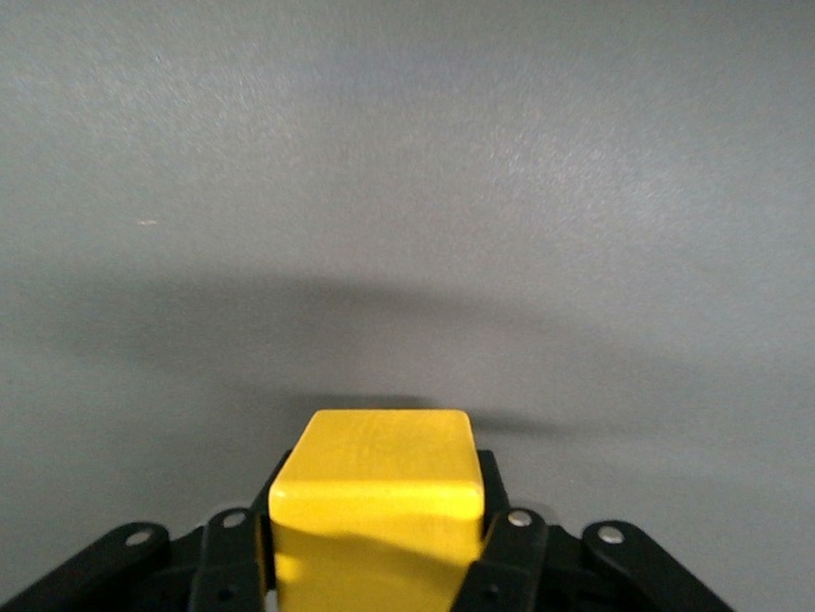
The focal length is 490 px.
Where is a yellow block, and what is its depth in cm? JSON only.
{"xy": [377, 491], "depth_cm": 11.1}
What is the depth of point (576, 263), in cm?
18.1
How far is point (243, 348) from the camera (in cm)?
18.6
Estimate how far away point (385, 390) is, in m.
0.189
